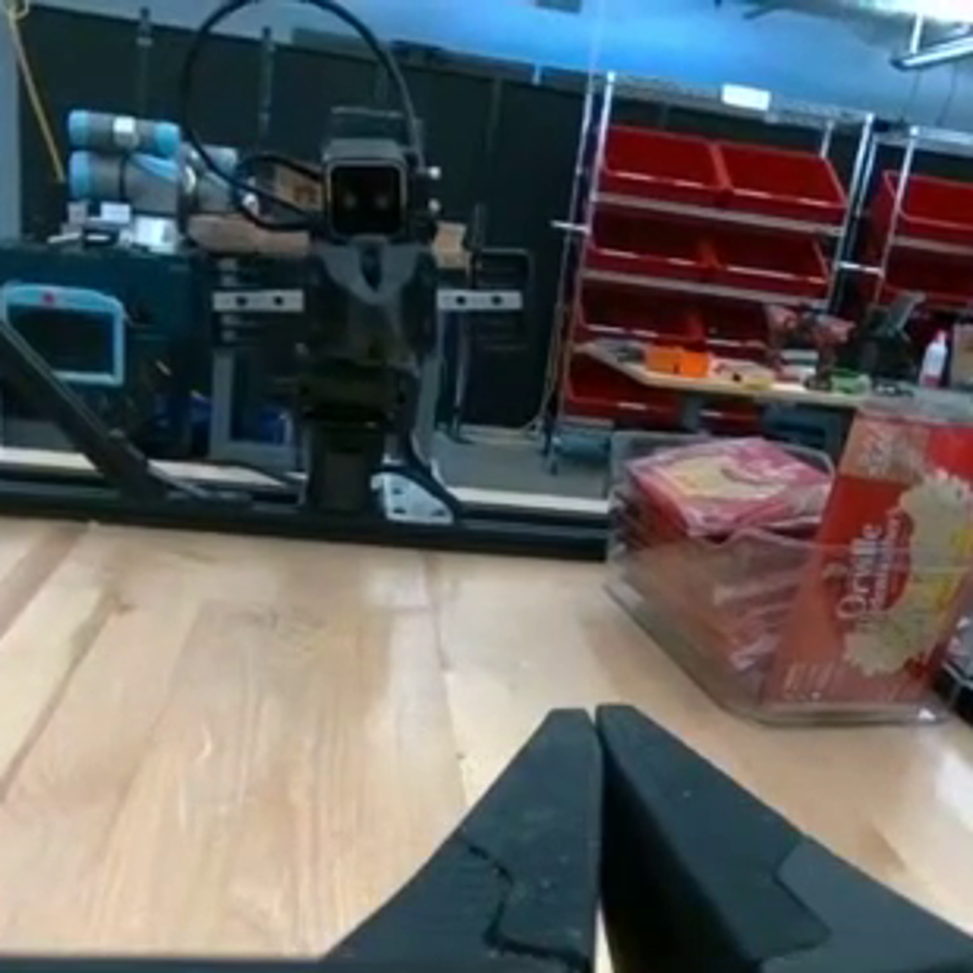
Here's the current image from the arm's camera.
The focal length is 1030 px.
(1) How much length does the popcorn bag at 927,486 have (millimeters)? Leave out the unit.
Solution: 153
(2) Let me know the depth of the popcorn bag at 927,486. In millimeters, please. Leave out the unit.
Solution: 498
